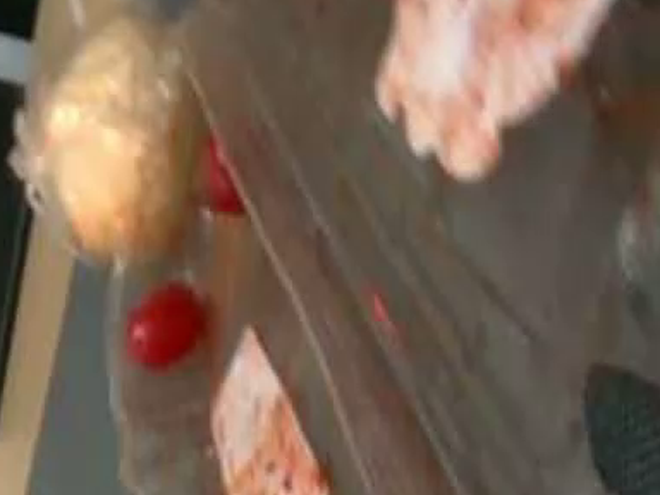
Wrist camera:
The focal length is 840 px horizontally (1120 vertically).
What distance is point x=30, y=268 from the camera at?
0.604 metres from the camera.
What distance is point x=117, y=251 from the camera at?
0.337 metres from the camera.
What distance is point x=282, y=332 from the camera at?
0.259 metres from the camera.
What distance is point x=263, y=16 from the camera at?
0.287 metres from the camera.
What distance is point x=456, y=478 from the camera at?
0.191 metres from the camera.
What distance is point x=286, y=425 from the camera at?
0.249 metres from the camera.
